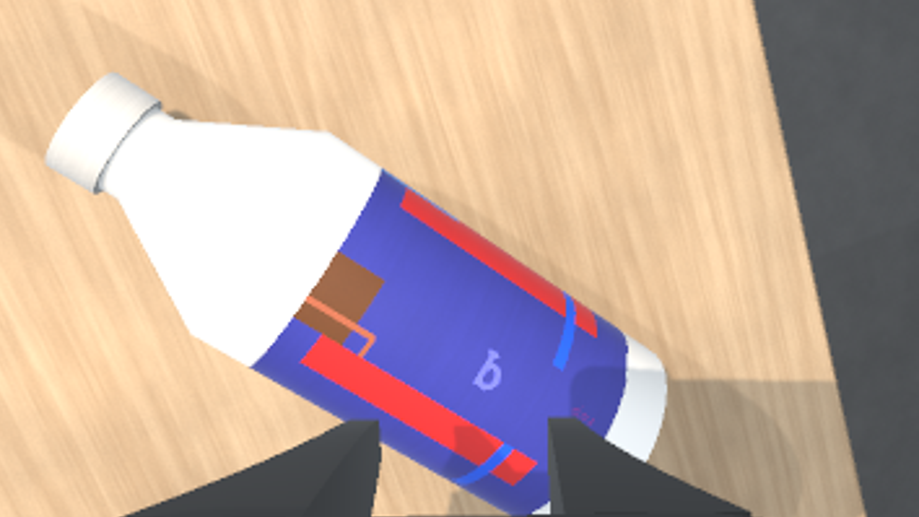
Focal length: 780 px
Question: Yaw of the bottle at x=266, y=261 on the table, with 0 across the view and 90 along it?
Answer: around 35°

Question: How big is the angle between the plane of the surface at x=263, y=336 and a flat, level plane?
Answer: around 31°

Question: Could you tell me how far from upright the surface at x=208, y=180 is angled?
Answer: around 54°

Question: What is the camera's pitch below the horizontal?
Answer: around 76°

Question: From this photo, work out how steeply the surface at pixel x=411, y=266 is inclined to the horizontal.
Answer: around 34°

